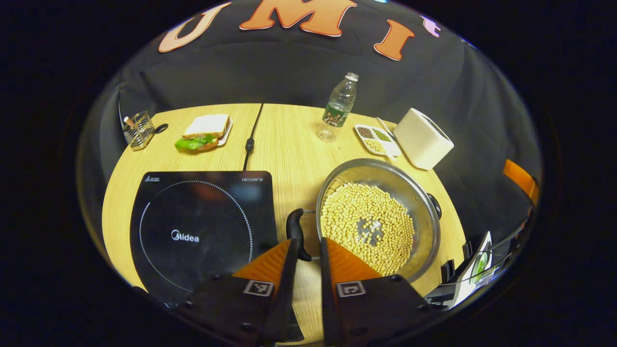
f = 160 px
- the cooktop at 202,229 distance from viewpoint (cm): 16.4
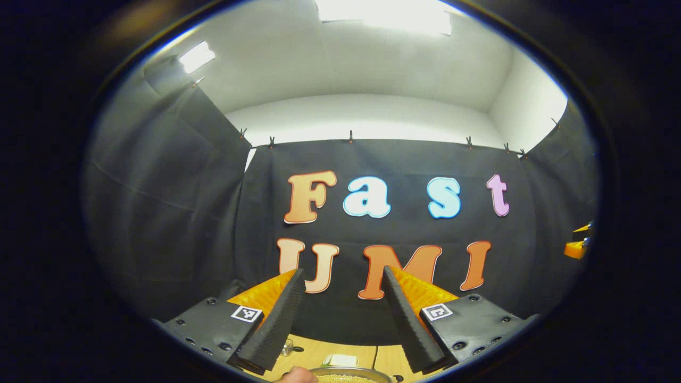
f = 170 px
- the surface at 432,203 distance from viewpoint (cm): 51.3
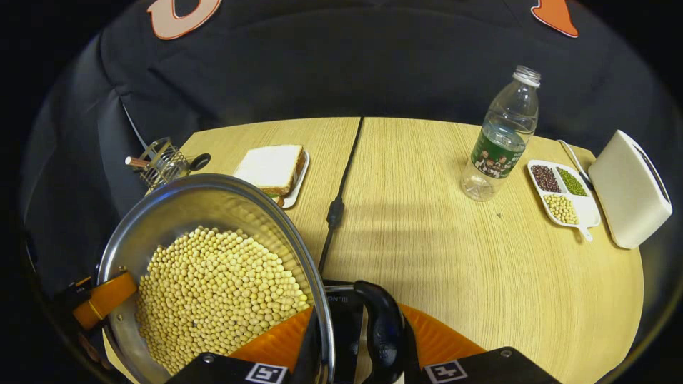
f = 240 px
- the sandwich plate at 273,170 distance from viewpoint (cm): 35.5
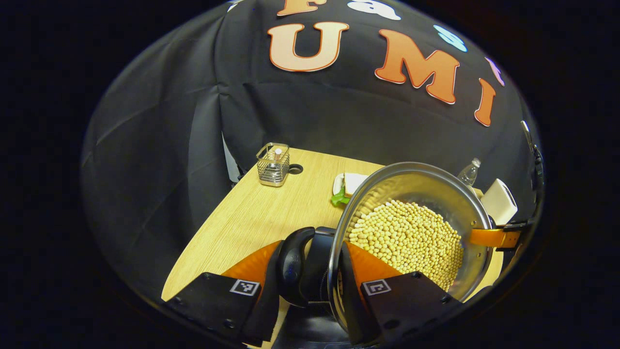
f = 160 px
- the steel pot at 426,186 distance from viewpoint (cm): 19.6
